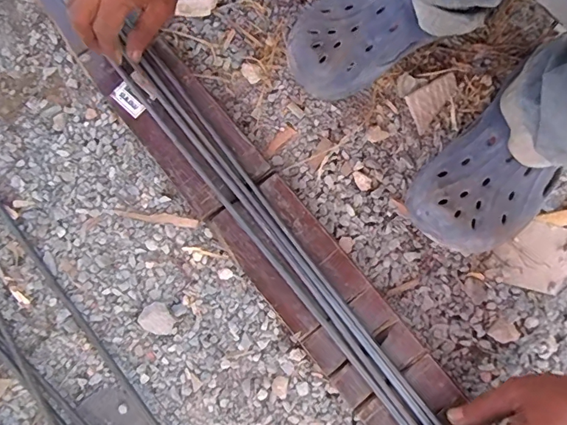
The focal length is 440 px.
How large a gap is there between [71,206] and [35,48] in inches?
7.78

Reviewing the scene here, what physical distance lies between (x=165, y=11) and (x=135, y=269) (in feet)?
0.87

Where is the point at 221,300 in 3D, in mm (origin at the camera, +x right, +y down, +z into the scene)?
(-64, 92, 454)

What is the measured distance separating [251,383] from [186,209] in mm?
194

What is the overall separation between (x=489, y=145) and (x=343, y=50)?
0.17m

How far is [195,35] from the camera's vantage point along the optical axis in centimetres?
50.5

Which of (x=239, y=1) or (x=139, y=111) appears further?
(x=239, y=1)

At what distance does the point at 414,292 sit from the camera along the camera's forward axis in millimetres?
460

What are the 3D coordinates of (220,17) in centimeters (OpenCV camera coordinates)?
(-7.3, -22.5, 50.5)

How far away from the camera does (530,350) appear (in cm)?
45.2

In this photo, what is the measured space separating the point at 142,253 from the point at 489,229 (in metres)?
0.35

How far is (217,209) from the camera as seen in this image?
1.488 ft

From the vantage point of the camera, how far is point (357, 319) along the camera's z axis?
0.43 m

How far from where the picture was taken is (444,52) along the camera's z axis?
1.655 feet

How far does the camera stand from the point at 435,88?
18.93 inches

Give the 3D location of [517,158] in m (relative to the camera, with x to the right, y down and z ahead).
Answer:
(0.215, -0.049, 0.411)

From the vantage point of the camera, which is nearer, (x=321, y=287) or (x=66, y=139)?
(x=321, y=287)

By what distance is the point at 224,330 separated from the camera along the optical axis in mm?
451

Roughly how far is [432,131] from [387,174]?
0.07 m

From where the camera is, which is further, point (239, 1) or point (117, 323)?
point (239, 1)

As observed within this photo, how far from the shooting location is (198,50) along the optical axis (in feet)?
1.65
